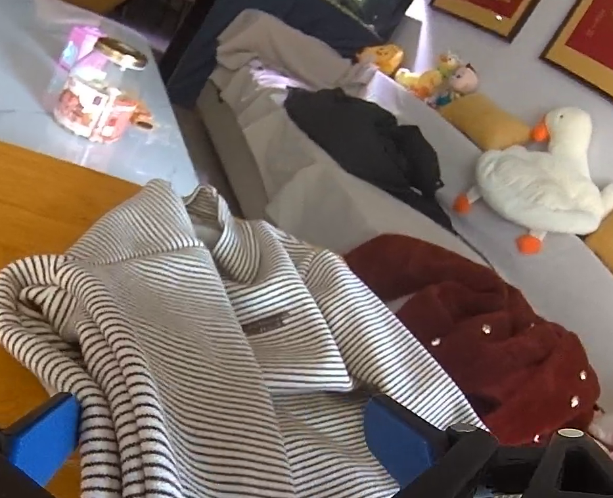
is pixel (x=426, y=196) more distant from the lens than pixel (x=244, y=84) No.
What distance is there between pixel (x=387, y=6) and pixel (x=244, y=84)? Measure in metres. Digits only. 1.25
How far is pixel (x=426, y=196) located from pixel (x=115, y=58)? Measure in metres. Digits only. 1.07
Pixel (x=390, y=16) and pixel (x=168, y=273): distance? Measure in metres. Digits only. 2.78
the depth at pixel (x=387, y=6)? Measure in metres. Digits only. 2.60
Report the depth value at pixel (x=115, y=58). Measure in metres. Digits only. 0.63
how far away is pixel (x=14, y=485) from the camera in this shot
Measure in metres. Digits only. 0.06
